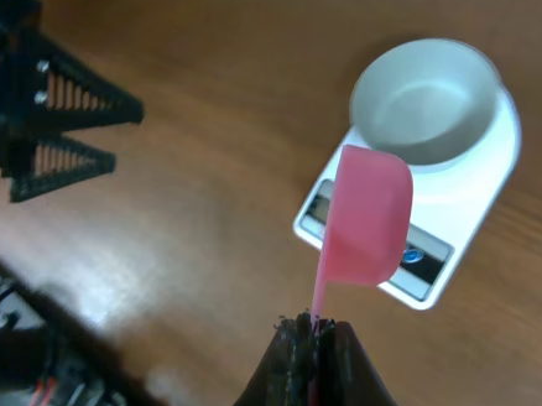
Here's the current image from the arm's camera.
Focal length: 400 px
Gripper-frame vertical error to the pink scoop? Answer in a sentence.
In the end effector frame, the vertical misalignment between the approach axis and the pink scoop is 1.0 centimeters up.

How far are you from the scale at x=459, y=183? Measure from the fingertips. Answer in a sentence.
The scale is located 28.5 centimeters from the end effector's fingertips.

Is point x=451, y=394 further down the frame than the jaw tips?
Yes.

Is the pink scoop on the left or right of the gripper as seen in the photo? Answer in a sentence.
Aligning the TCP with the pink scoop requires a shift to the right.

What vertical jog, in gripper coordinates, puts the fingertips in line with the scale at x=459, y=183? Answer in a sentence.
In the gripper's frame, the vertical correction needed to align with the scale at x=459, y=183 is 6.5 centimeters down.

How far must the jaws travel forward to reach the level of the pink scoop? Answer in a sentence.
The forward offset of the pink scoop from the gripper's fingertips along the gripper's axis is 2.6 centimeters.

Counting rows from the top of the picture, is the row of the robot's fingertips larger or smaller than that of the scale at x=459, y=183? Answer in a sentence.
The row number is larger for the robot's fingertips.

